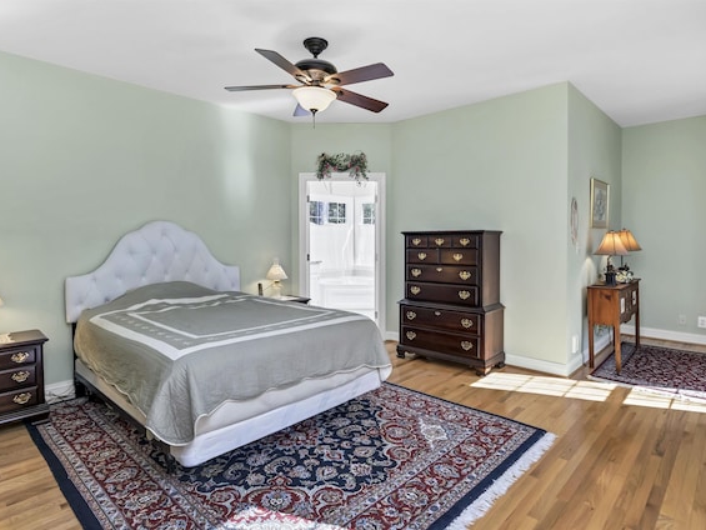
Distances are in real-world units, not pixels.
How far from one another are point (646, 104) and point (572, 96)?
1.25 m

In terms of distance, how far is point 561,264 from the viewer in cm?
413

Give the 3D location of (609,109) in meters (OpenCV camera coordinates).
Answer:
(2.86, -1.74, 4.90)

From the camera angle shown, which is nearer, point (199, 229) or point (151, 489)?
point (151, 489)

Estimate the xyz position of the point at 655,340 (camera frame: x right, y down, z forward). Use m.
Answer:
(3.75, 0.94, 5.45)

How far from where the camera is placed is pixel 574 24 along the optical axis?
2.88 metres

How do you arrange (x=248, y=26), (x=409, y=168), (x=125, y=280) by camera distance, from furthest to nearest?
(x=409, y=168) > (x=125, y=280) > (x=248, y=26)

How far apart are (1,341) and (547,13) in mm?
4206

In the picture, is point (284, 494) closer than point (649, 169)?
Yes

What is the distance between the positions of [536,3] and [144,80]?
3.25 meters

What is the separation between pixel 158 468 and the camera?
96.8 inches

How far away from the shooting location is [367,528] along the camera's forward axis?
1.97 meters

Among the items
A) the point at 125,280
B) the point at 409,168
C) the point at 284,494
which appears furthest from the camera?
the point at 409,168

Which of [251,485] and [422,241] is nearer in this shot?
[251,485]

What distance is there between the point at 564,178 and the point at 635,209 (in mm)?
2389

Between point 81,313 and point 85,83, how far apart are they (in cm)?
196

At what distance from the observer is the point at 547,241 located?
13.8 feet

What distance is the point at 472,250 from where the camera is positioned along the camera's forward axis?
13.7ft

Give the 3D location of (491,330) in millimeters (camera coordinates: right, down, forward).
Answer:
(1348, 639, 4249)

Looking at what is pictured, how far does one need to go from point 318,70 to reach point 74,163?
2.32 meters

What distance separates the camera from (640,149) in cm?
564

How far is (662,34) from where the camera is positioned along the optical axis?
3.05 metres

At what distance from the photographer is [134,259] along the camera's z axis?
13.0 feet
